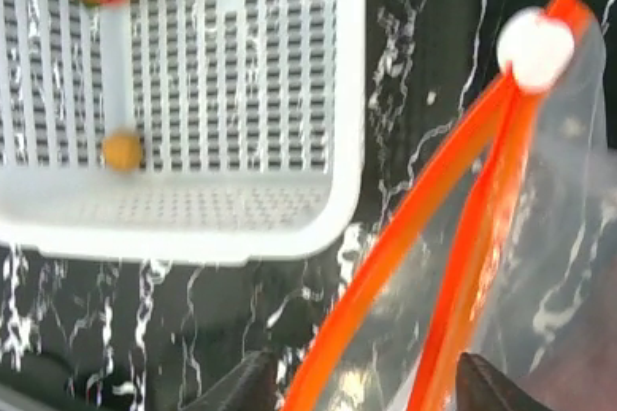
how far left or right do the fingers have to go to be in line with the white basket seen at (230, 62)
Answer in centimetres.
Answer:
Estimate: 9 cm to the left.
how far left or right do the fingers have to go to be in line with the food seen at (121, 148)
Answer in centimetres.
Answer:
Estimate: 17 cm to the left.
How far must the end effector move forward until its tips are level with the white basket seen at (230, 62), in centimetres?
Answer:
30 cm forward.
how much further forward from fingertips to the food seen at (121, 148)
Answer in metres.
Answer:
Roughly 0.27 m.
